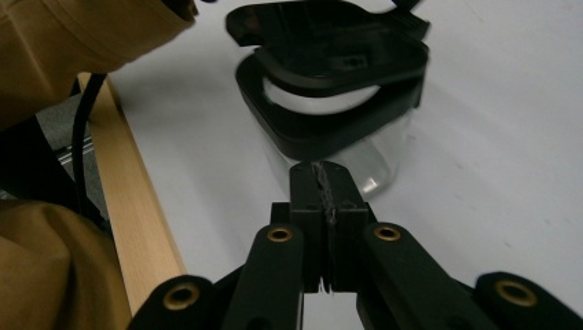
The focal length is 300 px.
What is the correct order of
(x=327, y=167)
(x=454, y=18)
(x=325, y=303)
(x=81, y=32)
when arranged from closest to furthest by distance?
1. (x=327, y=167)
2. (x=325, y=303)
3. (x=81, y=32)
4. (x=454, y=18)

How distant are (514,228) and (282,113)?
0.483 feet

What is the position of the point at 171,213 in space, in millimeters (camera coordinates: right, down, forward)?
(-81, 33, 202)

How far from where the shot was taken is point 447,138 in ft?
0.678

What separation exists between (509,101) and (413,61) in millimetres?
142

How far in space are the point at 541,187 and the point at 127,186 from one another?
278 millimetres

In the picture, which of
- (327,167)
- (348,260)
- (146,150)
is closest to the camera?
(348,260)

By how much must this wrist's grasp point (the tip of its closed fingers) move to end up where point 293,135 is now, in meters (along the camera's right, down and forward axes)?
(-0.008, -0.018, 0.007)

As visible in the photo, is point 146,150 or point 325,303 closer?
point 325,303

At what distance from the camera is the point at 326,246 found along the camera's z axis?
0.263ft

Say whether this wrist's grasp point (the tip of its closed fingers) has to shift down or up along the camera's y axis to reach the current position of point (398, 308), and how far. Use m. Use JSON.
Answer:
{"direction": "down", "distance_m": 0.019}

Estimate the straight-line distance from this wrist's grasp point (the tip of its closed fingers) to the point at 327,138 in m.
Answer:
0.019

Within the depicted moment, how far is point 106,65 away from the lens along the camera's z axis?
21.9 centimetres

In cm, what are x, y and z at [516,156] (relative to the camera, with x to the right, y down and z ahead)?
(14.6, -0.6, 19.2)

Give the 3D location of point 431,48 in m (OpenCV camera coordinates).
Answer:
(0.123, -0.101, 0.260)

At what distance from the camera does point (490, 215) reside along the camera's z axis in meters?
0.173

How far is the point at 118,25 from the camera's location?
19.3cm

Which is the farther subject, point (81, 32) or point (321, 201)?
point (81, 32)

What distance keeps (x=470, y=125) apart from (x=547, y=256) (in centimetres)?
9.3

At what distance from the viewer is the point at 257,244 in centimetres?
6.7

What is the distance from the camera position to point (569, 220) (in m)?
0.165

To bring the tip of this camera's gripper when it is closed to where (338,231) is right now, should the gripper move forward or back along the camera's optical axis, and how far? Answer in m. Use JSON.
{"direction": "back", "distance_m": 0.037}

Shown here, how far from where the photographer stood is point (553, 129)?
7.82 inches

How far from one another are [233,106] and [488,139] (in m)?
0.194

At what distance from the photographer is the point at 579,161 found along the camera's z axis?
0.602ft

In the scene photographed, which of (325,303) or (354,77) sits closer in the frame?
(354,77)

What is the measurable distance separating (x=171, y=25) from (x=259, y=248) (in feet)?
0.628
